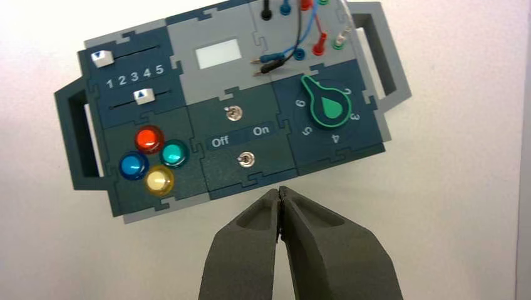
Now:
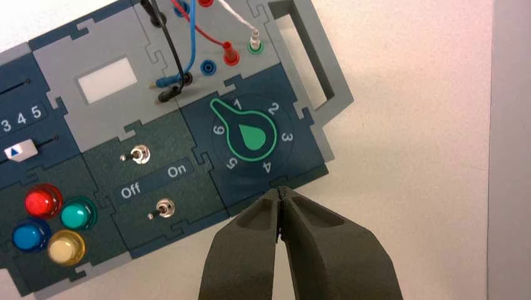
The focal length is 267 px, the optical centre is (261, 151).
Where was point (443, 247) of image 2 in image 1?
[473, 252]
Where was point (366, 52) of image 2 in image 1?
[415, 70]
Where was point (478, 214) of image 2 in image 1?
[508, 225]
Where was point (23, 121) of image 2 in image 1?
[148, 75]
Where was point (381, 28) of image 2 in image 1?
[429, 53]
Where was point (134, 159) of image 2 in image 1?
[228, 116]
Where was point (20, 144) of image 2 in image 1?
[146, 90]
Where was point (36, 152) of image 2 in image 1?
[153, 99]
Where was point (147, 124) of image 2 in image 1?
[243, 90]
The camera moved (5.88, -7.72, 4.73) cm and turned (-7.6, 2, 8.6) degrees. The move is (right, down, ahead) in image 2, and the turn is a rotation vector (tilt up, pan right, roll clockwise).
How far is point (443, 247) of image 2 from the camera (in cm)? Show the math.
Same point in image 1: (473, 252)
Lens distortion: small
With the camera's turn undone = (473, 252) rotated by (7.6, -2, -8.6) degrees = (461, 182)
Disparity in y = 182 - 247 = -65 px
Pixels from centre = 182 - 151 = 31 px
Depth = (focal length × move down - pixels from centre × move ahead) / disparity = (267 × (-7.72) - 31 × 4.73) / (-65) = (-2061.24 - 146.63) / (-65) = -2207.87 / (-65) = 34.0 cm
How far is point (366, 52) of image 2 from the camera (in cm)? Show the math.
Same point in image 1: (415, 70)
Lens distortion: small
With the camera's turn undone = (415, 70) rotated by (7.6, -2, -8.6) degrees = (394, 9)
Disparity in y = 9 - 52 = -43 px
Pixels from centre = 9 - 151 = -142 px
Depth = (focal length × move down - pixels from centre × move ahead) / disparity = (267 × (-7.72) - (-142) × 4.73) / (-43) = (-2061.24 - (-671.66)) / (-43) = -1389.58 / (-43) = 32.3 cm
